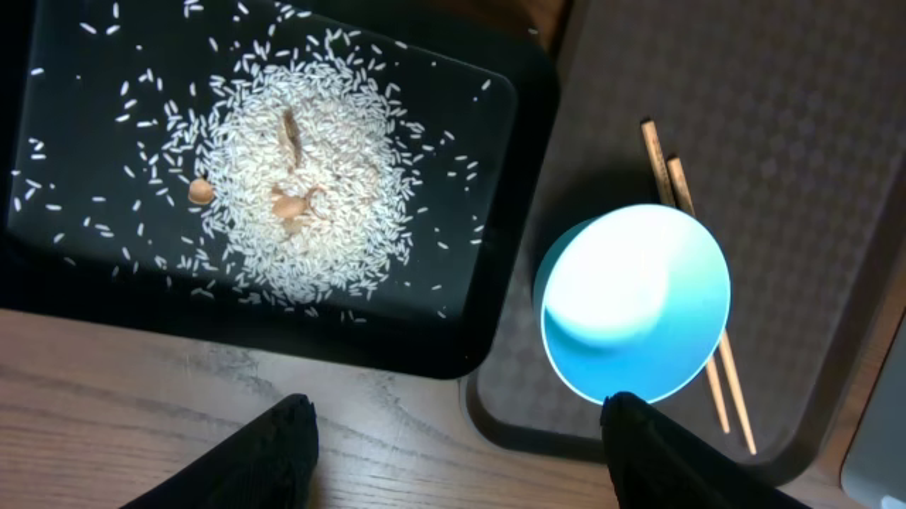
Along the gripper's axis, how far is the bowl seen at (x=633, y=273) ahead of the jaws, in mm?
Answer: 198
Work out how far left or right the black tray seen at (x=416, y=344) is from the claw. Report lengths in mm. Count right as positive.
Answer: -24
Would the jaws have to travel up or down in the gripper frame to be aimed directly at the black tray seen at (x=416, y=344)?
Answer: down
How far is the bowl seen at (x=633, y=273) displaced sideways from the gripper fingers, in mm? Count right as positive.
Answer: 118
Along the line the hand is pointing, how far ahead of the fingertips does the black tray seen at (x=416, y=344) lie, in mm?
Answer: 161
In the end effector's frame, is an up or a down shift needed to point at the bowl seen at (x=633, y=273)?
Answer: down
